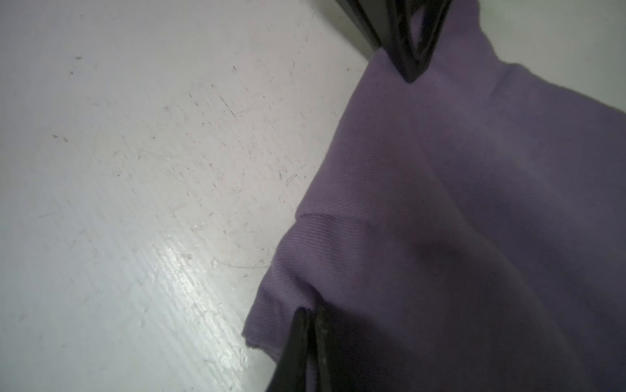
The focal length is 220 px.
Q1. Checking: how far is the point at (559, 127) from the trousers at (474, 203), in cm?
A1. about 7.4 centimeters

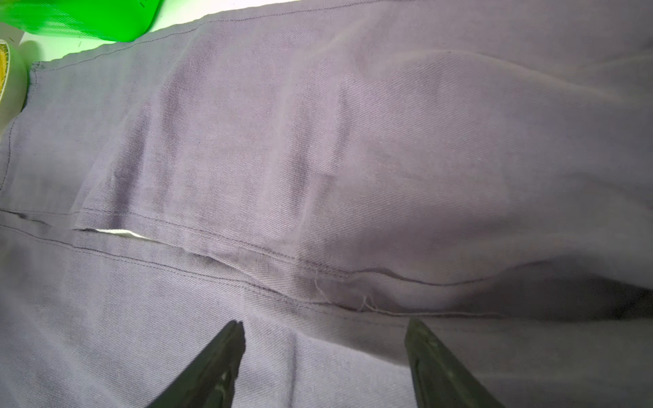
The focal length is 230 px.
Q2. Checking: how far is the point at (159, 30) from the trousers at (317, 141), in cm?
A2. about 26.0 centimeters

